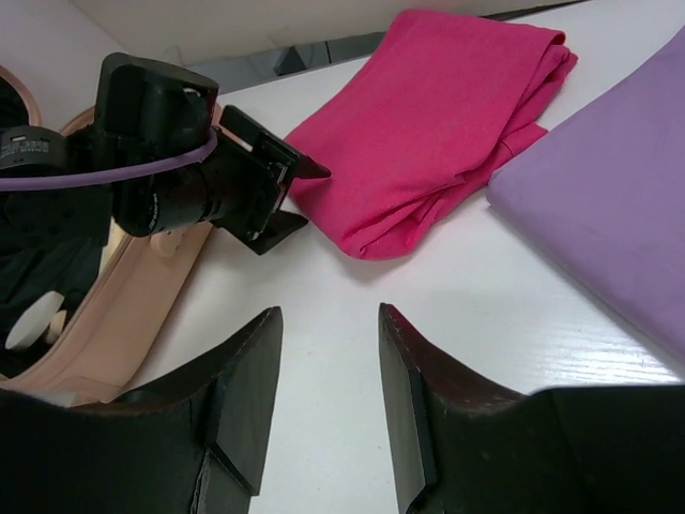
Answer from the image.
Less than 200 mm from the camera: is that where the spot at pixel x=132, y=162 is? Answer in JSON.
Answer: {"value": false}
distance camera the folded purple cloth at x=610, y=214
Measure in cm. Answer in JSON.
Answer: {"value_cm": 29.7}
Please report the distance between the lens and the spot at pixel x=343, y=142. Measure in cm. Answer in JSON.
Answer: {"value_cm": 48.0}
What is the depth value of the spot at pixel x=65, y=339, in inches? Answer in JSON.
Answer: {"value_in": 15.0}
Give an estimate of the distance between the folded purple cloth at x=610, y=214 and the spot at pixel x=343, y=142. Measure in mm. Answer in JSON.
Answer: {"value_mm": 282}
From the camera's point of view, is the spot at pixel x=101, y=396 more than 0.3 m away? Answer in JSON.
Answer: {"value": true}
